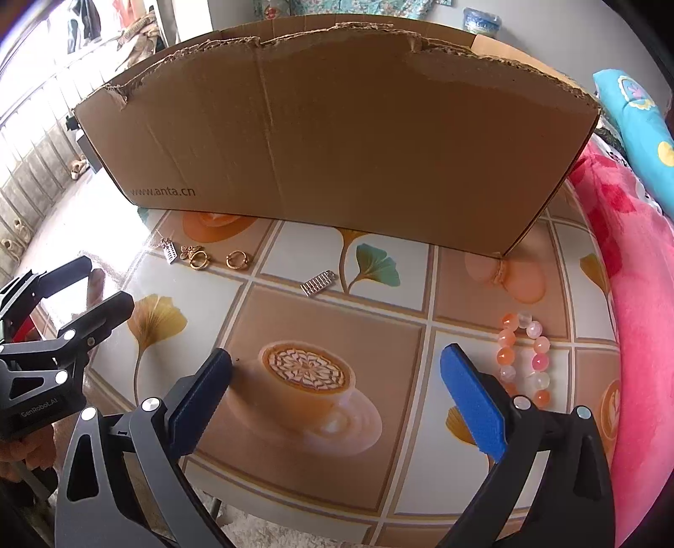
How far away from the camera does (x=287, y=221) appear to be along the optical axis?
0.514 ft

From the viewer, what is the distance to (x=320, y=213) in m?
0.143

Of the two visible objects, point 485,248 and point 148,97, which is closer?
point 148,97

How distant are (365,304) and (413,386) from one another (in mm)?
47

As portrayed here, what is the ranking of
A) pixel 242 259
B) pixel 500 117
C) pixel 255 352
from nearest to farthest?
pixel 500 117 → pixel 255 352 → pixel 242 259

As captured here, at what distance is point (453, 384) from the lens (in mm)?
95

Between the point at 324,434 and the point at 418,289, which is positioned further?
the point at 418,289

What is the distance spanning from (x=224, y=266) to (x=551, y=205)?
0.818 feet

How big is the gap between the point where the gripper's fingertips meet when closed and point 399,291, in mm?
44

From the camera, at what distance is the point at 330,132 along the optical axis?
0.312ft

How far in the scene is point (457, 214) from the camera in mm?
119

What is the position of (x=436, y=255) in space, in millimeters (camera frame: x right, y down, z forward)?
(59, -13, 142)

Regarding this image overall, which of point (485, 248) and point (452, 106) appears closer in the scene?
point (452, 106)

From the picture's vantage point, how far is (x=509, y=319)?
0.377ft

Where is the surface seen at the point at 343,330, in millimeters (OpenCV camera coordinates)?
(5, 25, 122)

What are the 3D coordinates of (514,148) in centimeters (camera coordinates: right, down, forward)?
(7.3, -5.3, 7.7)

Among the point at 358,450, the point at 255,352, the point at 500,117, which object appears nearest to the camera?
the point at 500,117

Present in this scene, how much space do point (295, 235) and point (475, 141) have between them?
0.359 ft

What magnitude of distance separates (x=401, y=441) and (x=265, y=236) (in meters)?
0.132

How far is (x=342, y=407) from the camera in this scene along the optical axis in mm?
104

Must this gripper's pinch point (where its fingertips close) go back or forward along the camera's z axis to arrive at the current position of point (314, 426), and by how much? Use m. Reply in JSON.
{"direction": "back", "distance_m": 0.030}

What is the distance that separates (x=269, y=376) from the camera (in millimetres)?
111

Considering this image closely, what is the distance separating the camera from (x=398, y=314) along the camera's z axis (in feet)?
0.410

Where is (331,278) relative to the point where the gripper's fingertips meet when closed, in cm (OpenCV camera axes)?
(-0.3, -3.6, 0.7)

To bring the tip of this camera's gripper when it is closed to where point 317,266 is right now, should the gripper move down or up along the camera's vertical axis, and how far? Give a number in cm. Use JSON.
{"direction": "up", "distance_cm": 4.3}

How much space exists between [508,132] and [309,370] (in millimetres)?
133

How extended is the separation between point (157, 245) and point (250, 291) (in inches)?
3.48
